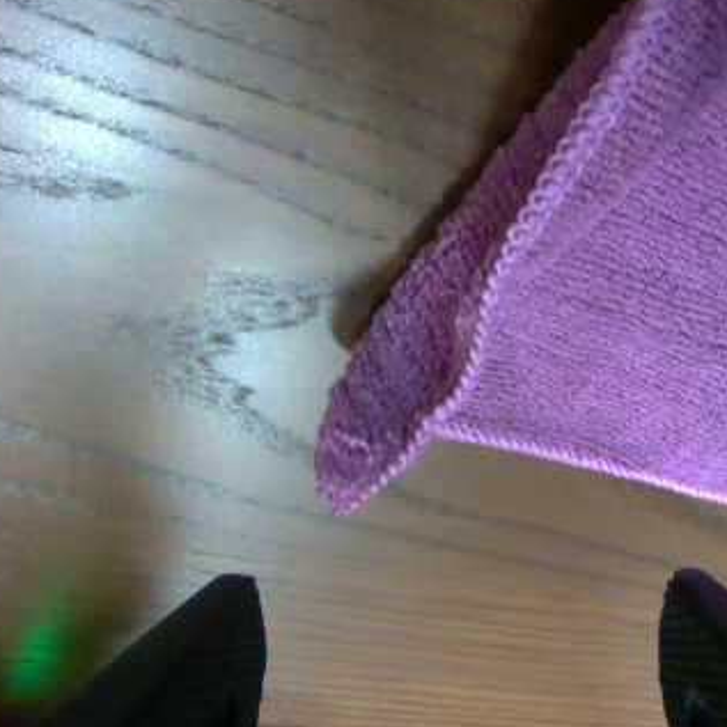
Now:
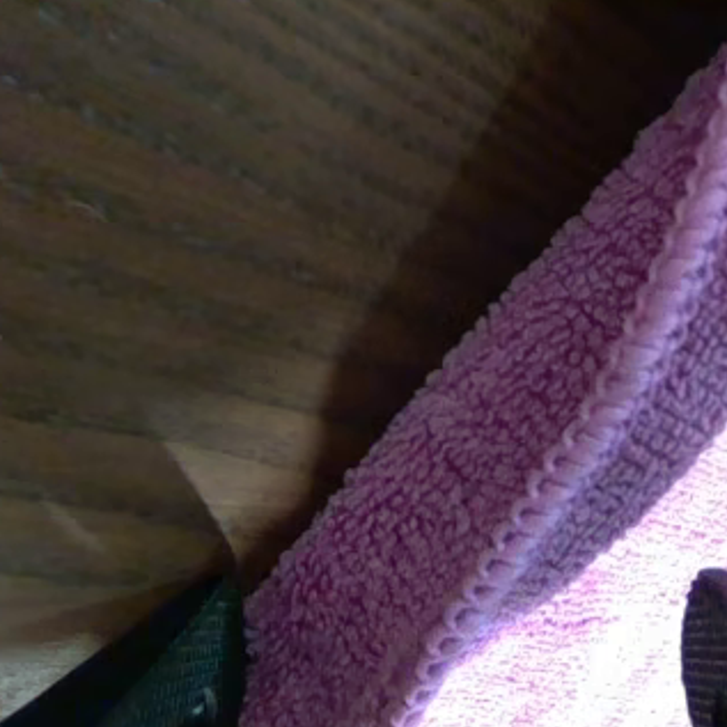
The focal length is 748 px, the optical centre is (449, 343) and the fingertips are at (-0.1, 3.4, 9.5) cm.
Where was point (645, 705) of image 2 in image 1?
out of view
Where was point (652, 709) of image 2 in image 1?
out of view
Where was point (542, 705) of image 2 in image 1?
[688, 418]
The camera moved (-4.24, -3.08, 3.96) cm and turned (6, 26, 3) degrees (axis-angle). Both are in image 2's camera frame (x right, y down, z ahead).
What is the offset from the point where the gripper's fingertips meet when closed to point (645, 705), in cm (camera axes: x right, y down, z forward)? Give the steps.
Match in image 1: out of view, so can't triangulate
Depth by eye ≈ 16.9 cm
Right of the camera = (x − centre x) × depth / focal length = (645 − 449) × 16.9 / 748 = 4.4 cm
Down from the camera = (y − centre y) × depth / focal length = (705 − 343) × 16.9 / 748 = 8.2 cm
Offset = (right, down, depth) − fingertips = (4.4, 8.2, 16.9) − (-0.1, 3.4, 9.5) = (4.5, 4.8, 7.4) cm
Is that point where the fingertips would close? no
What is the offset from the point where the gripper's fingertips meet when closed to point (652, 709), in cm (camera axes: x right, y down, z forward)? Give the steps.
Match in image 1: out of view, so can't triangulate
Depth by eye ≈ 17.2 cm
Right of the camera = (x − centre x) × depth / focal length = (652 − 449) × 17.2 / 748 = 4.7 cm
Down from the camera = (y − centre y) × depth / focal length = (709 − 343) × 17.2 / 748 = 8.4 cm
Offset = (right, down, depth) − fingertips = (4.7, 8.4, 17.2) − (-0.1, 3.4, 9.5) = (4.8, 5.0, 7.7) cm
Is that point where the fingertips would close? no
